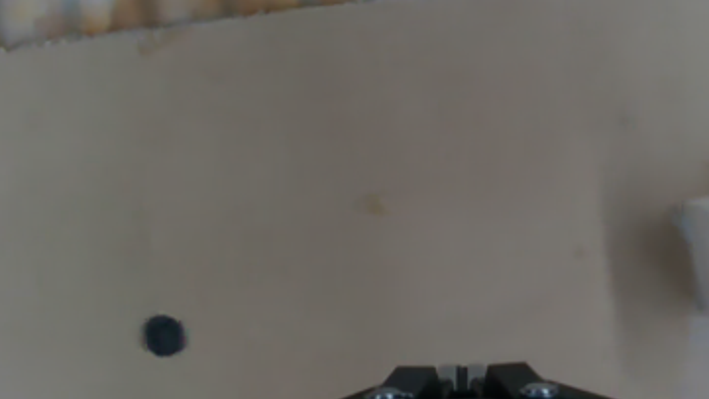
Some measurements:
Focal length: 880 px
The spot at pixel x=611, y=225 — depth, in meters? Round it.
0.45
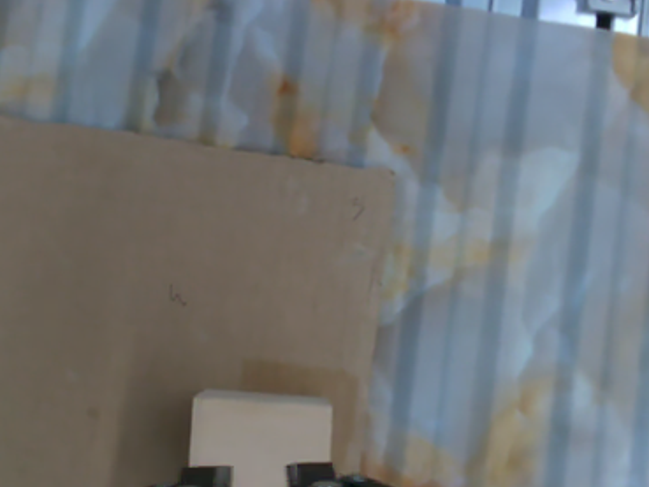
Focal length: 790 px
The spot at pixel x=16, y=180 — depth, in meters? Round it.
0.41
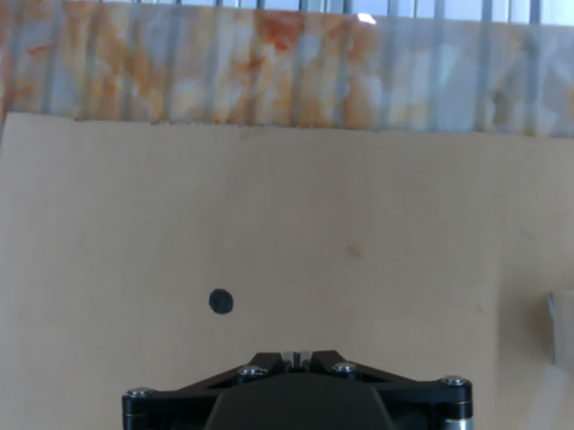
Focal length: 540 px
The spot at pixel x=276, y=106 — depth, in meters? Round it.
0.49
